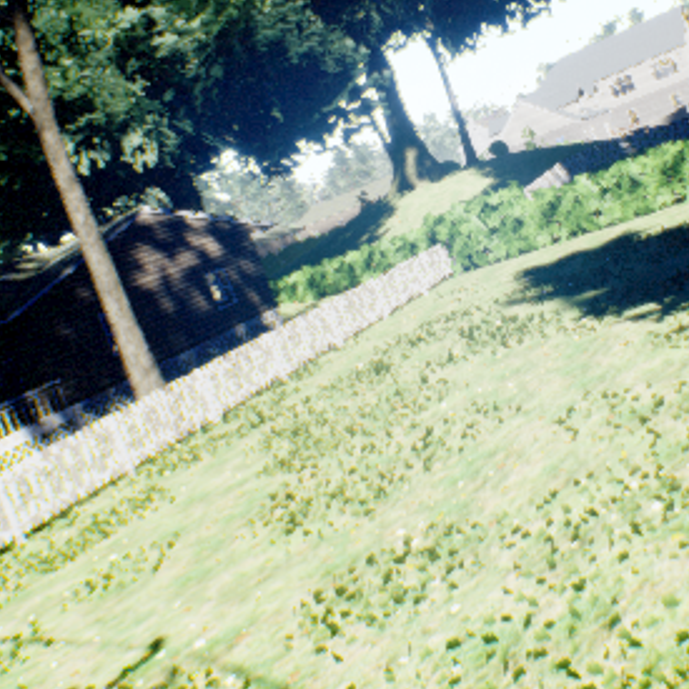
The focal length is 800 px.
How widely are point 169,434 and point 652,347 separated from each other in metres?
11.8

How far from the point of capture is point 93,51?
118ft

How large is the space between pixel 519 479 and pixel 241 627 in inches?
125

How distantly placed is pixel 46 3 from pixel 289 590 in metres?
35.6

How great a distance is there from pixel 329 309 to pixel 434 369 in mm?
8575

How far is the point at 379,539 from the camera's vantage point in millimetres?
9442

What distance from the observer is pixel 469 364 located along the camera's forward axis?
15456 mm

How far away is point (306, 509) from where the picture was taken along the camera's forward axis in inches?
450

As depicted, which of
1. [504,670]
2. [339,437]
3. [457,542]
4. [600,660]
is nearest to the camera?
[600,660]

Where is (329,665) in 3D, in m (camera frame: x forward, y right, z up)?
(7.43, -0.04, -2.56)

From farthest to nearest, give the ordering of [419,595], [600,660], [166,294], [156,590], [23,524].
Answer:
[166,294], [23,524], [156,590], [419,595], [600,660]

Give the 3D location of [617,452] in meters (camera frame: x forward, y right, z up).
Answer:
(8.68, 2.96, -1.14)

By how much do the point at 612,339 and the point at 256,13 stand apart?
2684 centimetres

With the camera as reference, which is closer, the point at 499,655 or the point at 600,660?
the point at 600,660

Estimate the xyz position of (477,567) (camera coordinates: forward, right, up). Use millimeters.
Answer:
(7777, 1267, -1968)

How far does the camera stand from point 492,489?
9.29 m

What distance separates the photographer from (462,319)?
2036 centimetres

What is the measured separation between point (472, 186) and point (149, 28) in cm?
2111

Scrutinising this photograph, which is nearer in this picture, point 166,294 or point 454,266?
point 454,266

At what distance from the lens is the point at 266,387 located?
22.7 metres

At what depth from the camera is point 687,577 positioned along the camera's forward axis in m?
6.07

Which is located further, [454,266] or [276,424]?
[454,266]

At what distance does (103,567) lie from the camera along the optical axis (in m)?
13.2
